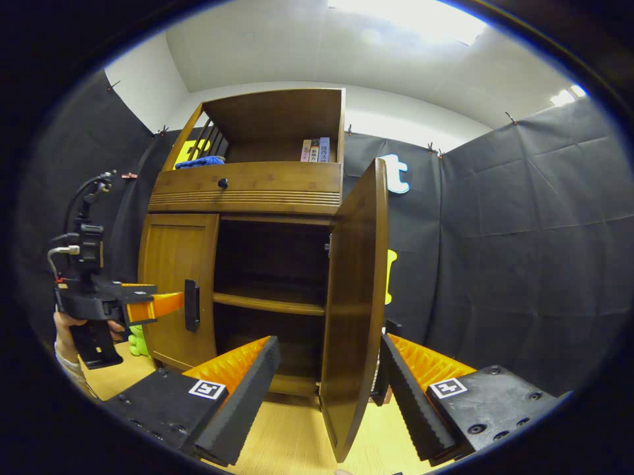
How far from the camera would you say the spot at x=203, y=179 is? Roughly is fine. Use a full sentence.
In camera coordinates, the spot at x=203, y=179 has a depth of 50cm.

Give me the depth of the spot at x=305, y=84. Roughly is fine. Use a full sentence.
The spot at x=305, y=84 is at a depth of 151cm.

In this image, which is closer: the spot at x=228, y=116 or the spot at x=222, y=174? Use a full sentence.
The nearer to the camera, of the spot at x=228, y=116 and the spot at x=222, y=174, is the spot at x=222, y=174.

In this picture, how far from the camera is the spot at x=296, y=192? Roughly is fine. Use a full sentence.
The image puts the spot at x=296, y=192 at a depth of 48cm.

